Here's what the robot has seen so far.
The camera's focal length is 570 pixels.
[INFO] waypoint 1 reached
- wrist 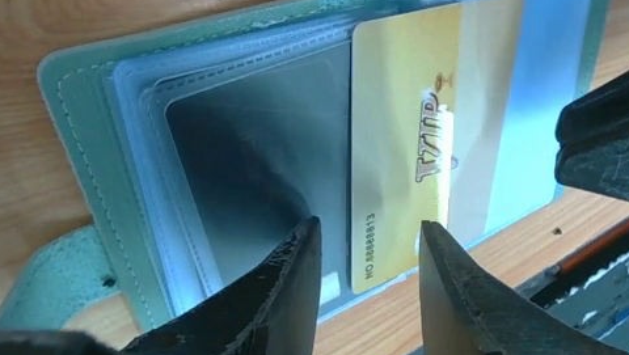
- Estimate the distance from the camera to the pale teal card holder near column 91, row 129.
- 11.7 cm
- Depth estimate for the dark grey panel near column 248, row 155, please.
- 13.3 cm
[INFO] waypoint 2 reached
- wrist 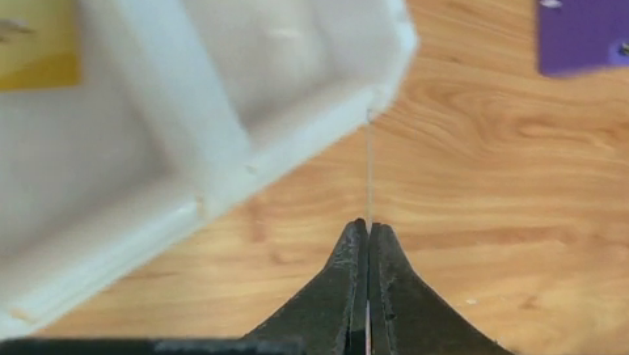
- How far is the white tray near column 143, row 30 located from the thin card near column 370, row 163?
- 19.2 cm
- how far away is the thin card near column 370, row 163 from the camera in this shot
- 38.7 cm
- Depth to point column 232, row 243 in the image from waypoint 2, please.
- 35.2 cm
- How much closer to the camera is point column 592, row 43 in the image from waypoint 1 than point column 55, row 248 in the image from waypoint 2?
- 11.6 cm
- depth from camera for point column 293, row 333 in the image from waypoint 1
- 9.8 cm
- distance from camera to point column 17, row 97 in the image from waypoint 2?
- 28.7 cm
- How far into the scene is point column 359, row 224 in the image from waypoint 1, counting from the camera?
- 16.1 cm
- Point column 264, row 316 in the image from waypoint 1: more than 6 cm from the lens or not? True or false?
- True
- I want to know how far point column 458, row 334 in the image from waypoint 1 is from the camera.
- 8.2 cm
